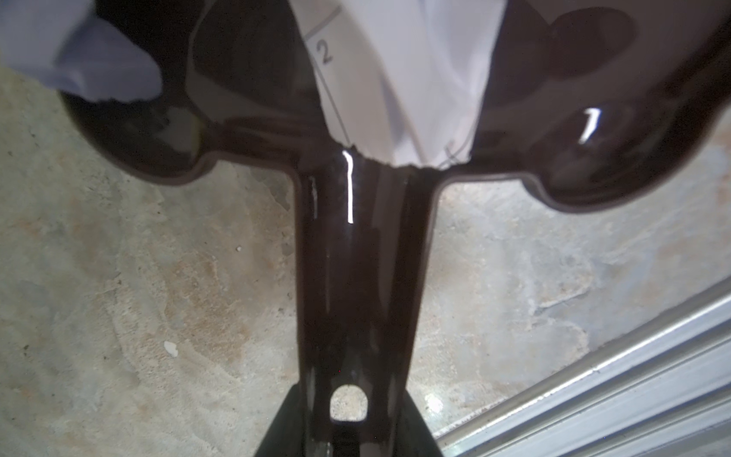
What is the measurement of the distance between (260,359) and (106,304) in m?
0.074

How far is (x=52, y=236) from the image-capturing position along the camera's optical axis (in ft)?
0.357

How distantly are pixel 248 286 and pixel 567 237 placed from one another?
119mm

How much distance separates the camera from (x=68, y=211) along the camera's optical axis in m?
0.104

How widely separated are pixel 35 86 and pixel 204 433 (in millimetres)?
170

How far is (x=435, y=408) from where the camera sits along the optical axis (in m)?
0.140

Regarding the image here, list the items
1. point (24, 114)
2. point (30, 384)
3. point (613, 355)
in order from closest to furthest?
point (24, 114)
point (613, 355)
point (30, 384)

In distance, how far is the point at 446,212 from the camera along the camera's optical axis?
0.331 feet

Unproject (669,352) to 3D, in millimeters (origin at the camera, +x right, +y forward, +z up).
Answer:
(114, 118, -44)

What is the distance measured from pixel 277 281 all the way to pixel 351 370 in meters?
0.046

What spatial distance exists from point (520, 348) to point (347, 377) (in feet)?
0.256

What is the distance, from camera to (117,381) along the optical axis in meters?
0.143

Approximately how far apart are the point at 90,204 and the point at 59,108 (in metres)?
0.032

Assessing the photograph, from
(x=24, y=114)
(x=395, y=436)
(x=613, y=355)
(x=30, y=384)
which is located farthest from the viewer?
(x=30, y=384)

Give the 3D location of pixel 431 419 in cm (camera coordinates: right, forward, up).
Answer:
(3.2, 14.3, -8.8)

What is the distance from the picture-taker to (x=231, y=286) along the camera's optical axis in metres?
0.116

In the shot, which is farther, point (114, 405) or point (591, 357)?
point (114, 405)

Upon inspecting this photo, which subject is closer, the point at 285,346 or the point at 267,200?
the point at 267,200

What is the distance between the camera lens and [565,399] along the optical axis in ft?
0.430

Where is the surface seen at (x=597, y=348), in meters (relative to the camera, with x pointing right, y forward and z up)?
(0.091, 0.122, -0.044)

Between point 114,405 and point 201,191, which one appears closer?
point 201,191

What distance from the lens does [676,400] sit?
0.128 metres

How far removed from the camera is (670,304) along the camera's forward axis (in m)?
0.112
